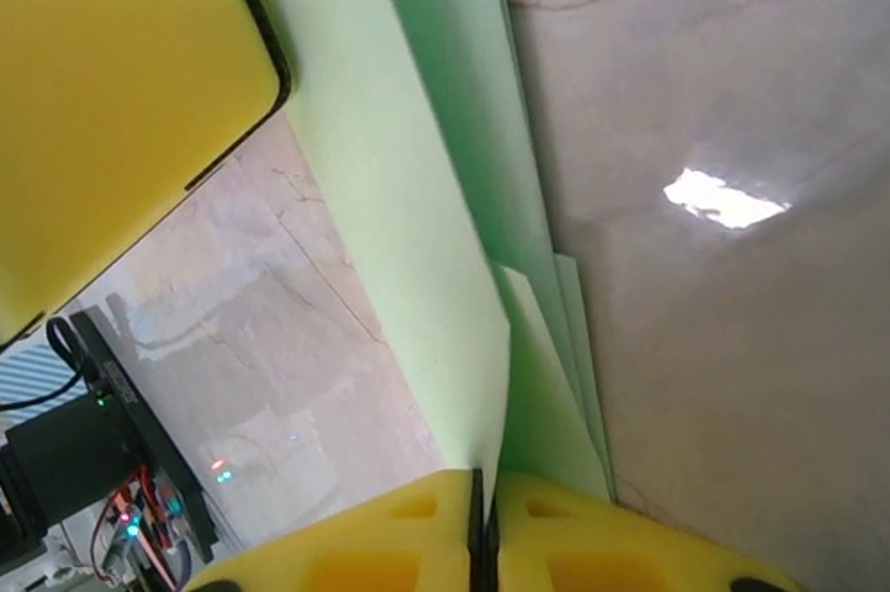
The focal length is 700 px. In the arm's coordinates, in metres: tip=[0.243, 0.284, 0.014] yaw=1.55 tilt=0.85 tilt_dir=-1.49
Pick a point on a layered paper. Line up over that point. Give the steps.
Layered paper: at (411, 132)
Where the gripper would land: (515, 482)
Gap right in the picture ≈ -0.011 m
Gap up in the picture ≈ 0.050 m
Picture right, in the arm's axes = (cos(yaw), sin(yaw)) = (cos(1.55), sin(1.55)) = (0.021, 1.000)
Picture up, in the arm's axes = (-sin(yaw), cos(yaw)) = (-1.000, 0.021)
Move = gap right × picture right + gap up × picture up = -0.011 × (0.021, 1.000) + 0.050 × (-1.000, 0.021) = (-0.050, -0.010) m
Target = tip + move = (0.243, 0.284) + (-0.050, -0.010) = (0.193, 0.274) m
Length of the move = √((-0.050)² + (-0.010)²) = 0.051 m
Lined up already (within 0.02 m)? 0.051 ≥ 0.02, so no
